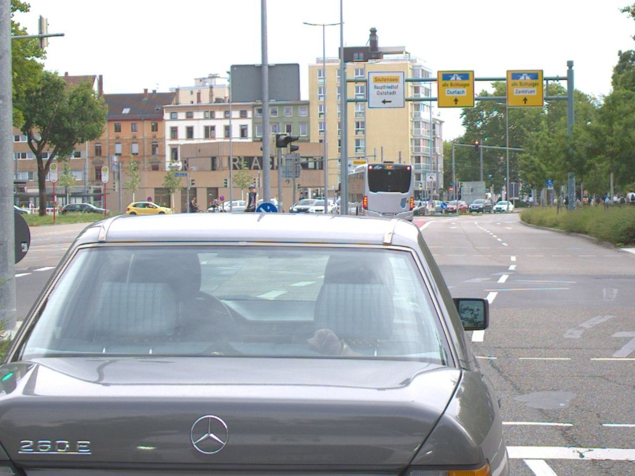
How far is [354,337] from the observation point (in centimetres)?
553

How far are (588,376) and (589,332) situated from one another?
431cm

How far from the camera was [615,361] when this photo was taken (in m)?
16.3

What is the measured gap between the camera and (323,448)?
442cm

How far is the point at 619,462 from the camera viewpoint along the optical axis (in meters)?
10.1

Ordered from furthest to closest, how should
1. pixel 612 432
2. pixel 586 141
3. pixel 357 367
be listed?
pixel 586 141, pixel 612 432, pixel 357 367

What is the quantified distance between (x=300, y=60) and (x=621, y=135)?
20161 millimetres

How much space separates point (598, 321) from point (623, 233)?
1260 inches

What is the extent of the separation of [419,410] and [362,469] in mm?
224

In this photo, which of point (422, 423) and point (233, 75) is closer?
point (422, 423)

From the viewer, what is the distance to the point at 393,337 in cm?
548

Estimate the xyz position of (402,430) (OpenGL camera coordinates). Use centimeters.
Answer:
(22, -49, -448)

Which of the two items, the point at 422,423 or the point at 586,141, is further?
the point at 586,141

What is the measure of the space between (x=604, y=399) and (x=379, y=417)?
900cm

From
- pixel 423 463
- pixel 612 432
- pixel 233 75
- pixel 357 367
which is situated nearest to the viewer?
pixel 423 463

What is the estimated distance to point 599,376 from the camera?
48.8ft

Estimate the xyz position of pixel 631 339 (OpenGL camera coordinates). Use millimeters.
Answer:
(3345, -1075, -18504)

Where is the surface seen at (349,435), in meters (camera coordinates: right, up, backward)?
(0.08, -0.50, -4.46)

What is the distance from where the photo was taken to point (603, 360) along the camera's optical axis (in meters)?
16.3

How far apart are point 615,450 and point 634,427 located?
108 centimetres

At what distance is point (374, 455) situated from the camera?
4.44 m

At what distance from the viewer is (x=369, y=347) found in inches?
213

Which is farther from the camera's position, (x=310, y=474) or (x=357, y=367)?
(x=357, y=367)
